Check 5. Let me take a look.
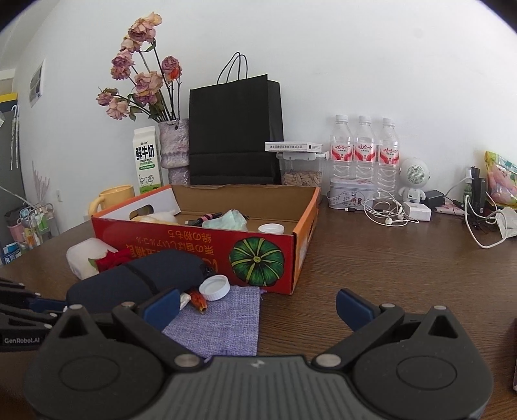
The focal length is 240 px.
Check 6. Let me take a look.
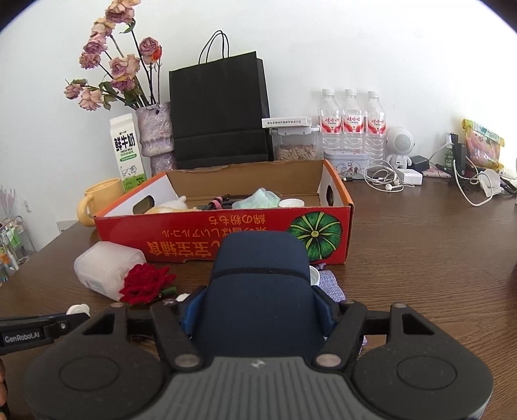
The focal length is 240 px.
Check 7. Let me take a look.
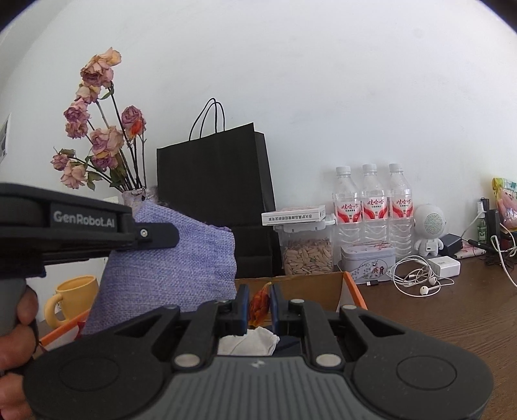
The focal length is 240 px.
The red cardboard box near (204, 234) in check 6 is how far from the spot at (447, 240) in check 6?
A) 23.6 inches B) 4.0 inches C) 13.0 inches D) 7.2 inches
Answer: C) 13.0 inches
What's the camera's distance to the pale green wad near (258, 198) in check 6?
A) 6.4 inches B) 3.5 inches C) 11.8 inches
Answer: C) 11.8 inches
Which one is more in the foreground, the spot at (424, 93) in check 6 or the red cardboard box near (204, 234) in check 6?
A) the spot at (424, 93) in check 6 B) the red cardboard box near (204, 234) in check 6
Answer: B) the red cardboard box near (204, 234) in check 6
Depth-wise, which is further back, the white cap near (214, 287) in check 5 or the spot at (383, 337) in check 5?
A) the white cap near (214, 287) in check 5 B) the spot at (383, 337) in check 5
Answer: A) the white cap near (214, 287) in check 5
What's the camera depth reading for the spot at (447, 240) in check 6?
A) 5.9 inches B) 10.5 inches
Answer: B) 10.5 inches
